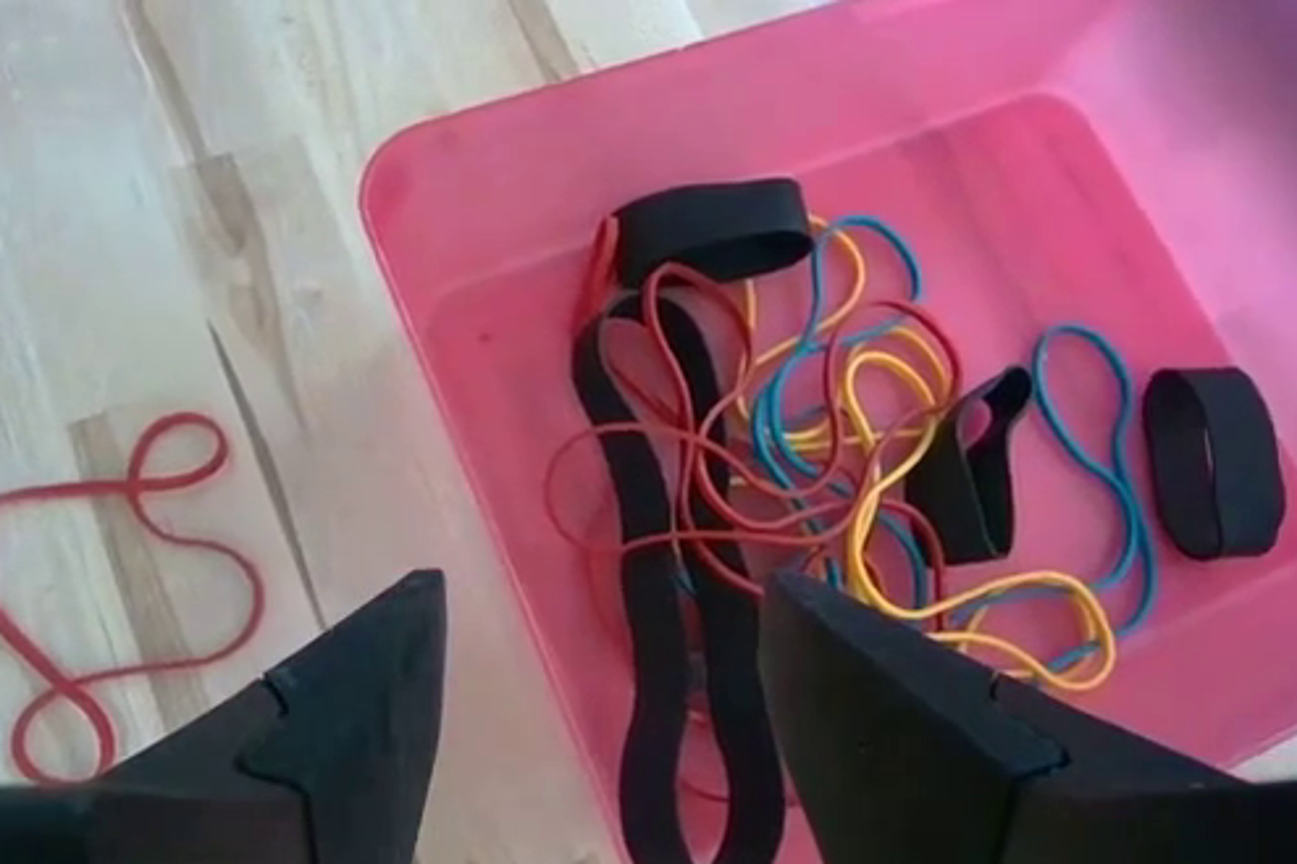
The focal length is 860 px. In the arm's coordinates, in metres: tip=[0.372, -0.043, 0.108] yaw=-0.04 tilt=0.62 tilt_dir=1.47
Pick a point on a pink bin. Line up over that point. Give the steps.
Pink bin: pixel (1106, 148)
Where the gripper would land: (559, 660)
Error right in the picture ≈ 0.183 m
Error up in the picture ≈ 0.169 m
Picture right, in the arm's axes = (cos(yaw), sin(yaw)) = (cos(-0.04), sin(-0.04)) = (0.999, -0.040)
Picture up, in the arm's axes = (-sin(yaw), cos(yaw)) = (0.040, 0.999)
Move = error right · picture right + error up · picture up = 0.183 · (0.999, -0.040) + 0.169 · (0.040, 0.999) = (0.190, 0.162) m
Target = tip + move = (0.372, -0.043) + (0.190, 0.162) = (0.562, 0.119) m
Length of the move = √(0.190² + 0.162²) = 0.250 m
Lined up to begin with (within 0.02 m)? 0.250 ≥ 0.02, so no
